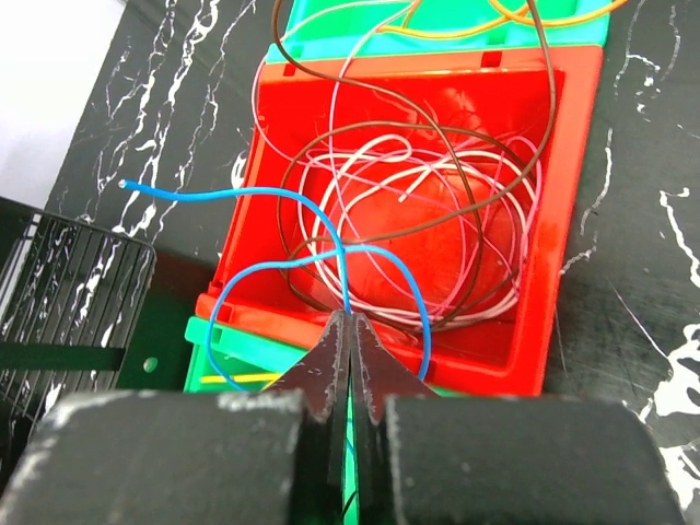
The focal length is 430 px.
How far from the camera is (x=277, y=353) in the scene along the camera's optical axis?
16.5cm

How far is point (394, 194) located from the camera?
0.243 metres

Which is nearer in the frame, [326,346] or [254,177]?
[326,346]

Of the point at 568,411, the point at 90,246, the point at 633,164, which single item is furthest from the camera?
the point at 90,246

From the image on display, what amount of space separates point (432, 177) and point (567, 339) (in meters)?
0.106

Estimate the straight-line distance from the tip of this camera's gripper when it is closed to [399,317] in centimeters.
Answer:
7.0

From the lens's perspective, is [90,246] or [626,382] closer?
[626,382]

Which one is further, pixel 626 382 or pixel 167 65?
pixel 167 65

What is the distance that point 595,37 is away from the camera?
14.1 cm

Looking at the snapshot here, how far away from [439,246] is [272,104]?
114mm

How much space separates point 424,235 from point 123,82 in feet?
1.075

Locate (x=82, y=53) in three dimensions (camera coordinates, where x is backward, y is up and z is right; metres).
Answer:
(-0.422, 0.213, -0.271)

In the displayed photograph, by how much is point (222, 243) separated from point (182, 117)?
4.79 inches

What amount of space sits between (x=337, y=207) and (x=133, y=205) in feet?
0.619

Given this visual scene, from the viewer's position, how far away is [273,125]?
0.241 meters

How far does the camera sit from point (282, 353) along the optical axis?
16.4 cm

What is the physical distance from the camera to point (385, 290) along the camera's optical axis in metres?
0.232

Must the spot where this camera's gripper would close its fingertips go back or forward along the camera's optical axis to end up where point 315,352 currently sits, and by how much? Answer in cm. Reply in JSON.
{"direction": "back", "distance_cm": 4.5}

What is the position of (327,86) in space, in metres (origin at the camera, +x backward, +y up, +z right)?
(-0.191, 0.081, -0.012)

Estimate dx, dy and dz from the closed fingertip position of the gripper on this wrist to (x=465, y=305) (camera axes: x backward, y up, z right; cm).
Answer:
(-6.1, 0.0, 5.6)

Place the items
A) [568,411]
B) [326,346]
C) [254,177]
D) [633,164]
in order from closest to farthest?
[568,411], [326,346], [633,164], [254,177]

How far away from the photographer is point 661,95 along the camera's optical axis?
199 millimetres

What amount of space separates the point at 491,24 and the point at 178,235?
24.7cm

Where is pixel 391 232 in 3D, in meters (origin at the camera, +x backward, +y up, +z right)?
(-0.239, 0.019, 0.020)

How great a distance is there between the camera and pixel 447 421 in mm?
35

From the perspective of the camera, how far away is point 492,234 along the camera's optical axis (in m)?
0.215

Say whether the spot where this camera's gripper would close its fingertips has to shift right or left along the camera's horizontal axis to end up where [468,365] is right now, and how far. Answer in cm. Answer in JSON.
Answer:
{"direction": "right", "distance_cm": 3.8}
